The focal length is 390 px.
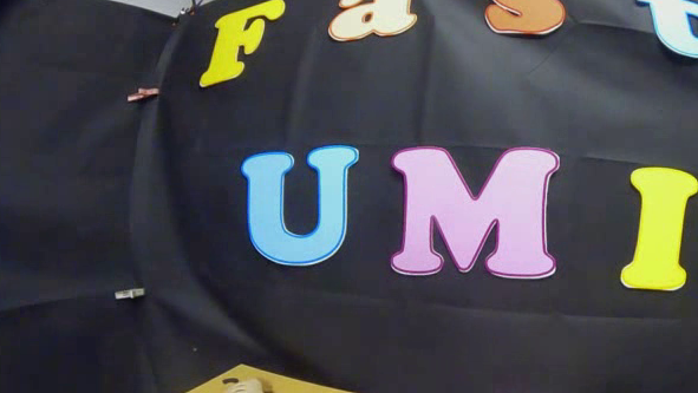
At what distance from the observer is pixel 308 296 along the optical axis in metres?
0.921

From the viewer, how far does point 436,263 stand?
779 millimetres

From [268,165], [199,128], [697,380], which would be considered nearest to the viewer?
[697,380]

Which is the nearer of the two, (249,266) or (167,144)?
(249,266)

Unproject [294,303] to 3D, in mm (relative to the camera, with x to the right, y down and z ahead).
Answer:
(-148, 297, 941)

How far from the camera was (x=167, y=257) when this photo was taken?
1.138 m

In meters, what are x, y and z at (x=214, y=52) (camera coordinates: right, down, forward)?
(-0.478, -0.542, 1.135)

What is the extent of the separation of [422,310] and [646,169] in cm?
59.4

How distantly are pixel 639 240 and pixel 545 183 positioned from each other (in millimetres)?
240

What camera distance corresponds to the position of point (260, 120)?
3.316 ft

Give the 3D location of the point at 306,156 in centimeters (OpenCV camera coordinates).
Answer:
(-10.6, -11.1, 93.4)

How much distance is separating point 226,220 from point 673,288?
1.117 meters

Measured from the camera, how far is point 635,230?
2.001 ft

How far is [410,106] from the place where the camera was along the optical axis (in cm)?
82.3

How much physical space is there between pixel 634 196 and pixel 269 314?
0.932 meters

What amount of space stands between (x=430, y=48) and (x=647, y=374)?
38.30 inches

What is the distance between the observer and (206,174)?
1.097m

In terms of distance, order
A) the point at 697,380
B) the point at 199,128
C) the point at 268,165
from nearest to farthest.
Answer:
the point at 697,380 < the point at 268,165 < the point at 199,128

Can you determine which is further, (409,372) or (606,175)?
(409,372)

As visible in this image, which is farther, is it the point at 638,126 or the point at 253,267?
the point at 253,267

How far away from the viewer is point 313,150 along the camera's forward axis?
0.925 m

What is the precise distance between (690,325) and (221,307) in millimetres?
1240

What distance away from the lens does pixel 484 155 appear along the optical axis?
749mm
